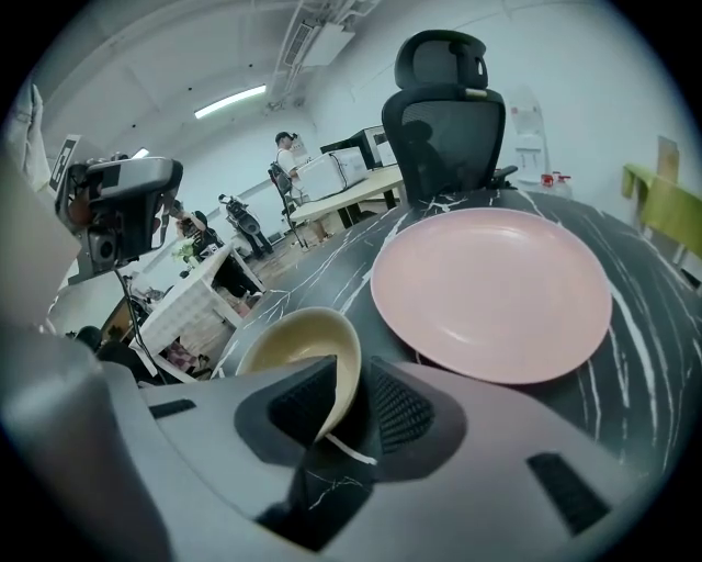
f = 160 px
At what distance from the camera does the spot at pixel (x=495, y=292) appear in mm? Use a full sentence. -> Relative to the camera, the spot at pixel (x=495, y=292) sits at a depth of 133 millimeters.
Nearer to camera: the spot at pixel (x=403, y=210), or the tan bowl? Use a full sentence. -> Comparing the spot at pixel (x=403, y=210) and the tan bowl, the smaller distance from the camera belongs to the tan bowl.
